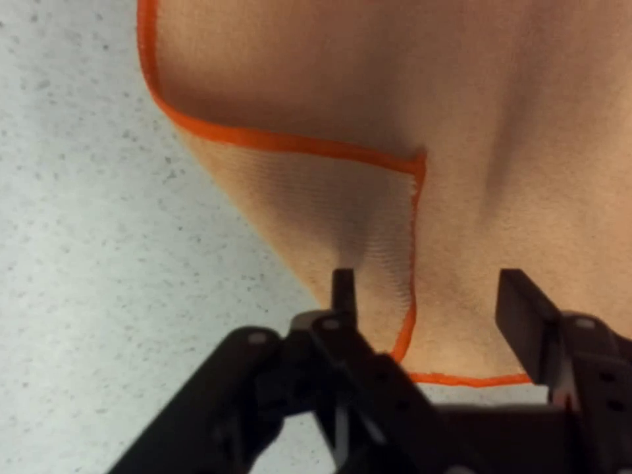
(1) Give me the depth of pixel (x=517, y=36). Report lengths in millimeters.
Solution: 181 mm
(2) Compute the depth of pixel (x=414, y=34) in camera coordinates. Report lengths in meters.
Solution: 0.172 m
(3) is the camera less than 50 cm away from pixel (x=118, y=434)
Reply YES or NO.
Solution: YES
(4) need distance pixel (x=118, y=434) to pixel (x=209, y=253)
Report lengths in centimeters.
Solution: 8.9 cm
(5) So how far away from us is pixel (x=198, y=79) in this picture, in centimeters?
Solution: 16.1 cm
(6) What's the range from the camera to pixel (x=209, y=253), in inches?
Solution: 7.3 in
